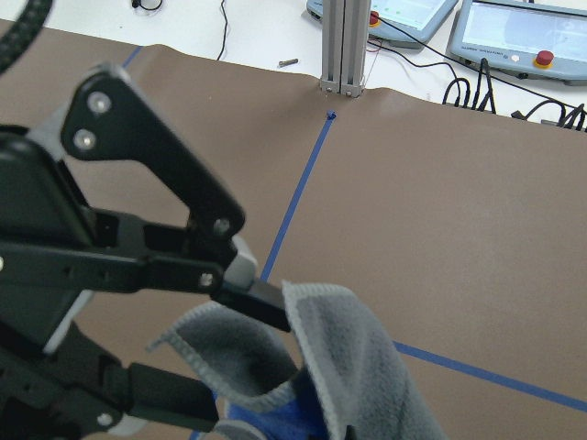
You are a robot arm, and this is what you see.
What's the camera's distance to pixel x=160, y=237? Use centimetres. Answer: About 16.1 cm from the camera.
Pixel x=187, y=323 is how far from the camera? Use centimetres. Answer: The depth is 18.3 cm.
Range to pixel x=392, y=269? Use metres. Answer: It's 0.524 m away.
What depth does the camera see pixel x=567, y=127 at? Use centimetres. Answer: Roughly 69.9 cm from the viewpoint.
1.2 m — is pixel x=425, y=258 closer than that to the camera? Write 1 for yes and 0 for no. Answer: 1
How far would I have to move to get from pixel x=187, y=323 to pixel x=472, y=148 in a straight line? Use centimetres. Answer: They're about 55.6 cm apart.
